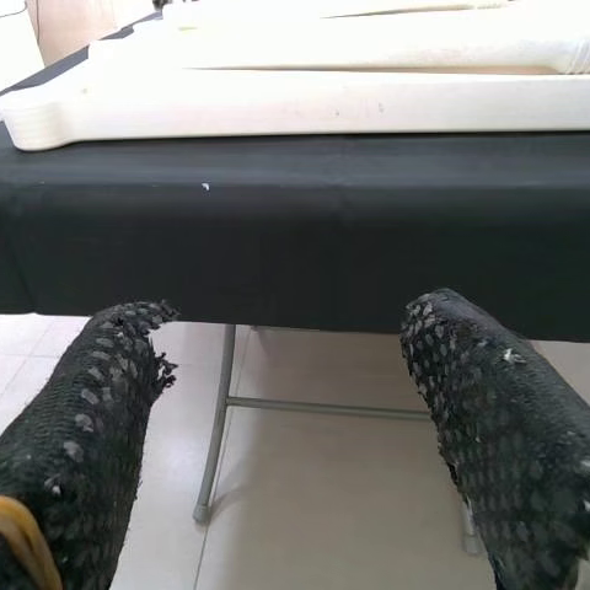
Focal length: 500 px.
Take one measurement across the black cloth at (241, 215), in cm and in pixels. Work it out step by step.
True size ≈ 13.2 cm
Opposite edges: (240, 322), (242, 137)
Apparent size = √((242 - 240)² + (322 - 137)²) = 185 px
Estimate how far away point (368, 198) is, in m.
0.294
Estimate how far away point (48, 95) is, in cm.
36.3
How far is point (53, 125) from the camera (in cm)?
37.1
